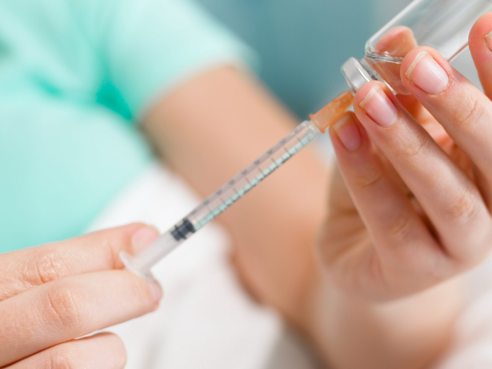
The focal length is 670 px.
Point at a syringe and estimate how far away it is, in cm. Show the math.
Location: (239, 186)
Edges: (132, 270), (351, 96)
Size in the image = √((351 − 132)² + (270 − 96)²) = 280 px
True size ≈ 9.8 cm
Depth = focal length × true size ÷ size in the image = 670 × 9.8 ÷ 280 = 23.5 cm
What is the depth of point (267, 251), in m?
0.340
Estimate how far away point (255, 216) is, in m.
0.344
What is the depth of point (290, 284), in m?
0.331
